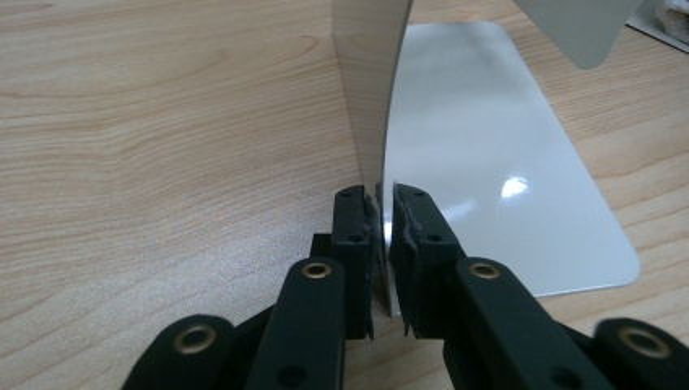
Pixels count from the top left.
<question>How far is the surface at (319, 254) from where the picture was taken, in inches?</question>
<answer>I'd say 3.2in.</answer>
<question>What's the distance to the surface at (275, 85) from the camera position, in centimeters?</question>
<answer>Close to 15.0cm.</answer>
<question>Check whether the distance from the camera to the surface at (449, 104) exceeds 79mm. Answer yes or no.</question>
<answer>Yes.</answer>
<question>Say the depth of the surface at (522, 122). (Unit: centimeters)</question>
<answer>About 14.6cm.</answer>
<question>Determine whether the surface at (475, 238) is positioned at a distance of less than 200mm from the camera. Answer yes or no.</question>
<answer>Yes.</answer>
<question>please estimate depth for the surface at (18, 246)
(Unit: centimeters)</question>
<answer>I'd say 10.7cm.</answer>
